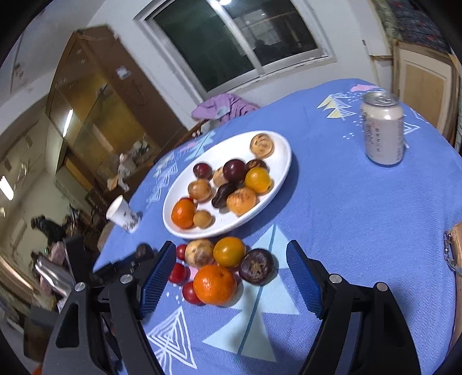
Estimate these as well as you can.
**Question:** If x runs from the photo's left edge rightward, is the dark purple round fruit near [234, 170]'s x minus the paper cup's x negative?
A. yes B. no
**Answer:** B

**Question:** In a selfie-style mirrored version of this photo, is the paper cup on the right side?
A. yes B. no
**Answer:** A

